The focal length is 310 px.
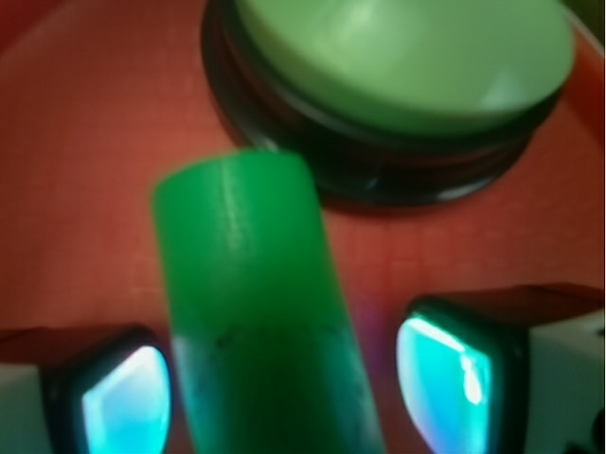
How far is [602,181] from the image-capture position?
0.088 meters

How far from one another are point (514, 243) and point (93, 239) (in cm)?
11.1

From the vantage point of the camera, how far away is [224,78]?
0.070 meters

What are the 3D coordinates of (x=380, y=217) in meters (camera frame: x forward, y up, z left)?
(0.081, 0.004, -0.024)

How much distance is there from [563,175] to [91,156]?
0.135 meters

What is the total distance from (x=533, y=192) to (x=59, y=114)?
13.5 cm

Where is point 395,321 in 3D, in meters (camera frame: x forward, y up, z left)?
(0.077, -0.022, -0.027)

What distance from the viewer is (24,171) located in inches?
3.05

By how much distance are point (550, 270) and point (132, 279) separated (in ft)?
0.365

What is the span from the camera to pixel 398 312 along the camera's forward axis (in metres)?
0.077

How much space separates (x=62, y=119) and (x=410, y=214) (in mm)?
97

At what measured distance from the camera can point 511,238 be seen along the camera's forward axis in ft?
0.270

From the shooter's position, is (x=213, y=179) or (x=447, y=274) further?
(x=447, y=274)

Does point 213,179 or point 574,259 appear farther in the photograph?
point 574,259

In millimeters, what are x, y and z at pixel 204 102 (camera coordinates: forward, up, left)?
(85, 35, 23)

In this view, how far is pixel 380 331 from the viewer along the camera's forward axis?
0.076m

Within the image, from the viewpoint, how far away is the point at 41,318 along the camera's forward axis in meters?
0.072

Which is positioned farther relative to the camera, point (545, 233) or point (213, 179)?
point (545, 233)

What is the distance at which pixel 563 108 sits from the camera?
0.091 metres

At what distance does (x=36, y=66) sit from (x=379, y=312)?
0.118m

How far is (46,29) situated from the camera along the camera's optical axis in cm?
8.6
